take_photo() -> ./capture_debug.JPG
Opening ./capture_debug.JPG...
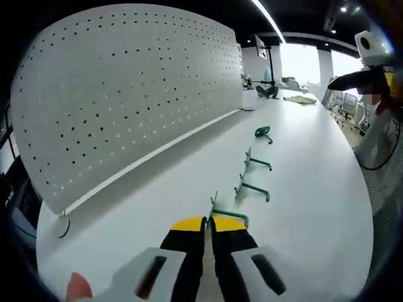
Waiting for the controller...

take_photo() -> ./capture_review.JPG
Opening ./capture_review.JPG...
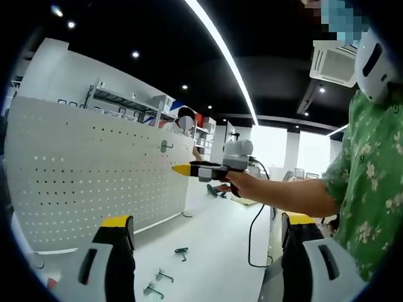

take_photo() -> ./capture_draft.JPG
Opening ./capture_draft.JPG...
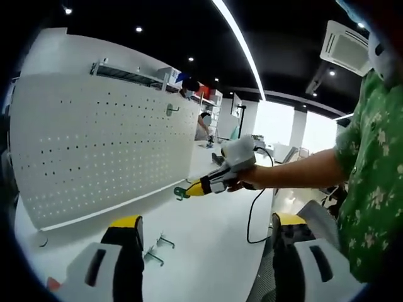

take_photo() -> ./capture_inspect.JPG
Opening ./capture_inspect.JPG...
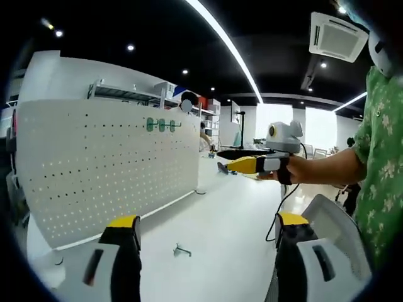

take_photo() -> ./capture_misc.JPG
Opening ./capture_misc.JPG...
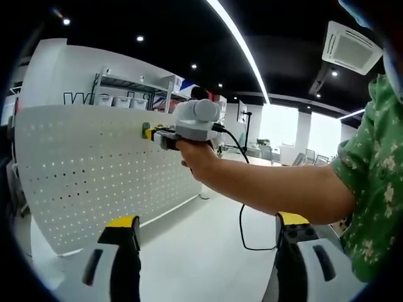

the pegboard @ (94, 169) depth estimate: 22.4 cm.
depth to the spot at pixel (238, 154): 203.5 cm.
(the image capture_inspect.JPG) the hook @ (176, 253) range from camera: 26.2 cm.
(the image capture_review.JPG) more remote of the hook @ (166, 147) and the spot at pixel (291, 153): The spot at pixel (291, 153).
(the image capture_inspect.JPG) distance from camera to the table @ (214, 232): 35.4 cm.
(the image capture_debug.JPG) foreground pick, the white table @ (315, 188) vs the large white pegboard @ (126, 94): The white table.
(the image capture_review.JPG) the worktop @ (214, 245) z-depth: 38.3 cm.
